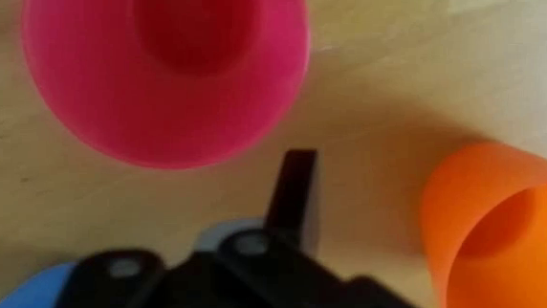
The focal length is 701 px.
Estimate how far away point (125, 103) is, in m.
0.22
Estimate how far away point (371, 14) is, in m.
0.28
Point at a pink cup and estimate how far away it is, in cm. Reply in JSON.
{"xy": [79, 41], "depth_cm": 21.3}
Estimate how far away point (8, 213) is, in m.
0.28
